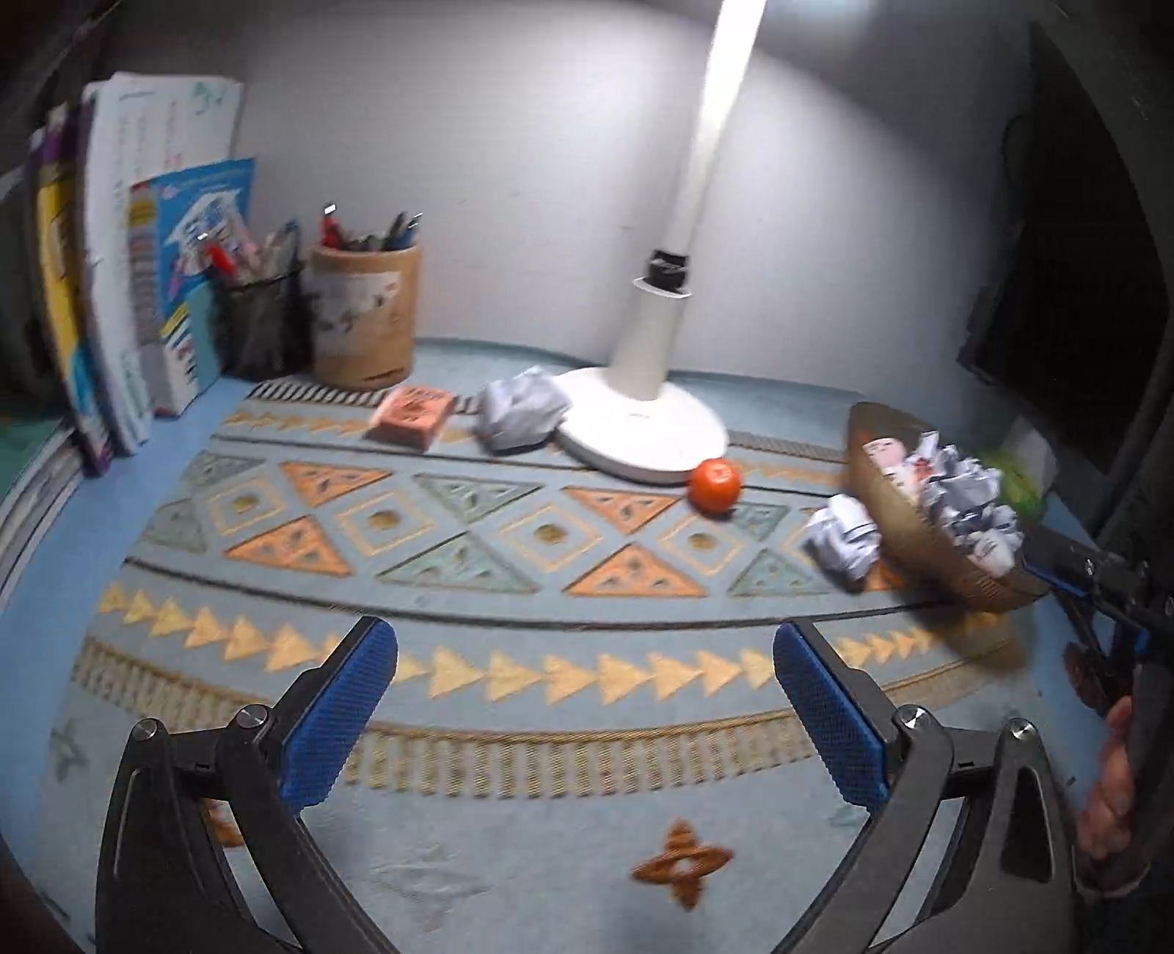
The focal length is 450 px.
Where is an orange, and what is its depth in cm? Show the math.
Location: (714, 485)
Opposite edges: (702, 514), (726, 459)
Size in pixels = sqrt((726 - 702)**2 + (514 - 459)**2) = 60 px
Real size ~ 4.2 cm
Depth = focal length * real size / size in pixels = 450 * 4.2 / 60 = 31.5 cm
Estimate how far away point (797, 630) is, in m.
0.092
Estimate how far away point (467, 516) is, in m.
0.263
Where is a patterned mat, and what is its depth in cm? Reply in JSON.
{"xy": [470, 544], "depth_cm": 24.7}
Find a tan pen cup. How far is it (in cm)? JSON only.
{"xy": [365, 316], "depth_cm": 30.4}
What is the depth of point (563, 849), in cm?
13.4
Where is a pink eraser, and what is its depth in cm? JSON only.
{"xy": [412, 415], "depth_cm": 29.6}
